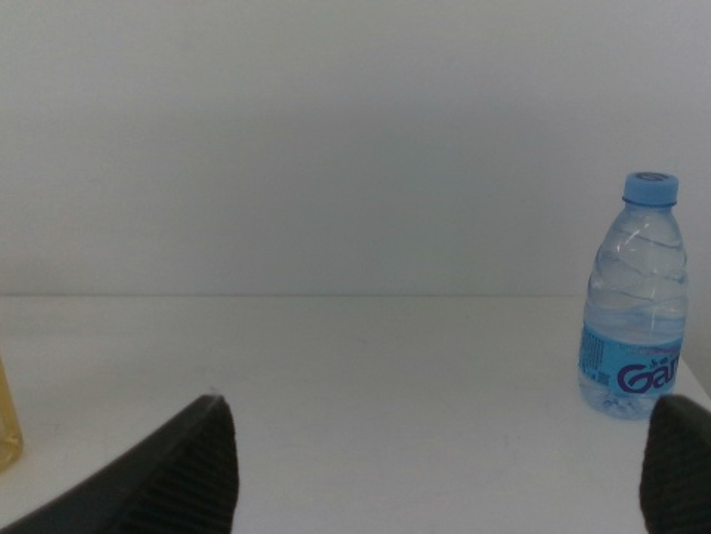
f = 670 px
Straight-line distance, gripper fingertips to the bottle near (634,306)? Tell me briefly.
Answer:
Distance from the fingertips to the bottle near (634,306): 349 mm.
